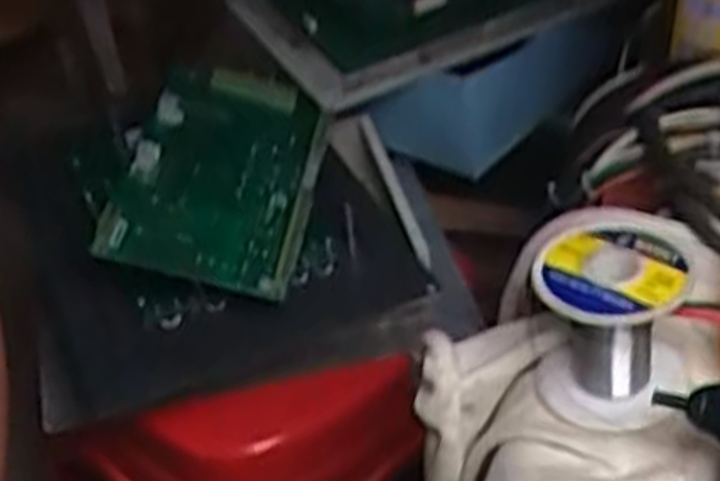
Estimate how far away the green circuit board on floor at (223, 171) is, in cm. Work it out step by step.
Edge pixels: (241, 71), (188, 279)
True size ≈ 14.1 cm
Apparent size = √((241 − 188)² + (279 − 71)²) = 215 px
Focal length ≈ 1120 px
Depth = focal length × true size / apparent size = 1120 × 14.1 / 215 = 73.5 cm
